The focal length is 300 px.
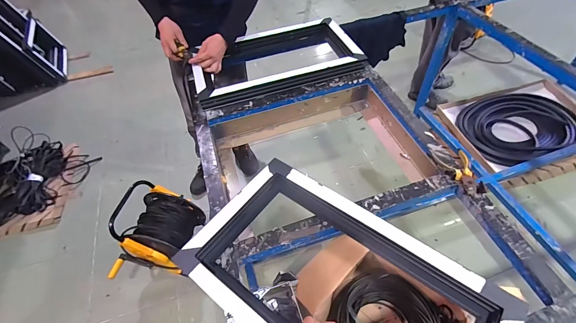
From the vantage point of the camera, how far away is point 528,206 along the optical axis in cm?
163.7

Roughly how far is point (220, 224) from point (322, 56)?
2.407 meters

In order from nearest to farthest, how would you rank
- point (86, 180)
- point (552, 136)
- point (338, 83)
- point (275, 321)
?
point (275, 321) → point (338, 83) → point (552, 136) → point (86, 180)

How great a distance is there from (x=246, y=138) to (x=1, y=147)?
2.127m

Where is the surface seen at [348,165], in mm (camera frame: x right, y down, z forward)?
(378, 26, 1858)

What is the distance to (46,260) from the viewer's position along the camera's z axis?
165.5 cm

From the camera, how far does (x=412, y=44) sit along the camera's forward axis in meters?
2.357

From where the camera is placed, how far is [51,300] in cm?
160.0

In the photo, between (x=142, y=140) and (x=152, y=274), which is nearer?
(x=152, y=274)

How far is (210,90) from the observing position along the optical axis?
1.014 metres

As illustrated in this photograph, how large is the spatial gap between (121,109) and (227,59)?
4.614ft

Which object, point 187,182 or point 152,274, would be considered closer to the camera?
point 152,274

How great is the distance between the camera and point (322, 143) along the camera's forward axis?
2084 millimetres

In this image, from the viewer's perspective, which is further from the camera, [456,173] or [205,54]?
[205,54]

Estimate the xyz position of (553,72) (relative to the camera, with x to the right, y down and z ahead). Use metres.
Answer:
(0.966, -0.323, 1.079)

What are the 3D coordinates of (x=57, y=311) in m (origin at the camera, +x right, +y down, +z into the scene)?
(-1.202, 0.784, 1.597)

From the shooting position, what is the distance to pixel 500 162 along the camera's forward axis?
1593mm

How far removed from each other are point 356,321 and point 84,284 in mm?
1478

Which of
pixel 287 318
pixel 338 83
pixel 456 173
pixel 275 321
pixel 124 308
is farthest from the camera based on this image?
pixel 124 308

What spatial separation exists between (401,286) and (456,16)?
127.0 cm

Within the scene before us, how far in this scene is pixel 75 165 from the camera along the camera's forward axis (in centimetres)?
202.5

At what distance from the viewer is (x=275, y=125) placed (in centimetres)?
109.8

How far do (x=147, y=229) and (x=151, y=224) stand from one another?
27 mm
